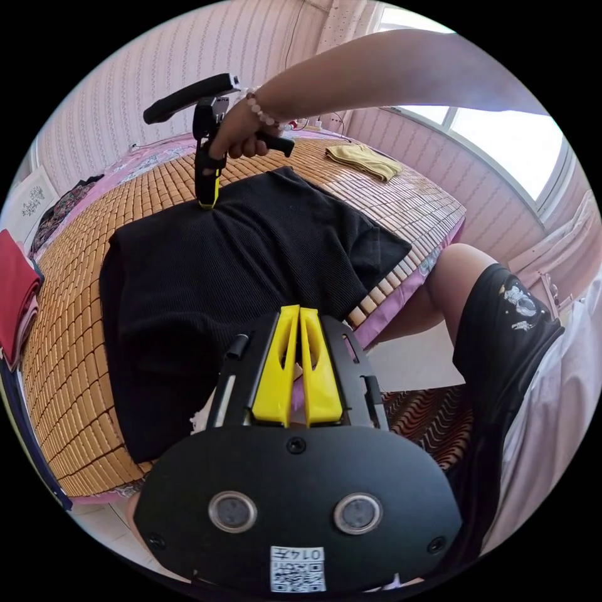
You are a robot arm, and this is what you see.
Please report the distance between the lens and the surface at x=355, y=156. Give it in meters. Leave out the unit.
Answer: 0.554
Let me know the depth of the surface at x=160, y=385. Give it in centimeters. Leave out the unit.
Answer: 14.5
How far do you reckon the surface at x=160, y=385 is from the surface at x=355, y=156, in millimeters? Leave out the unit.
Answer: 897
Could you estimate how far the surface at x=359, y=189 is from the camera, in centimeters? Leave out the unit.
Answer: 44.6
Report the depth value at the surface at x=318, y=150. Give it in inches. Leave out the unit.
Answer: 24.9
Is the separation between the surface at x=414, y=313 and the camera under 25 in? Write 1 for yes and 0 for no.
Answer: 1
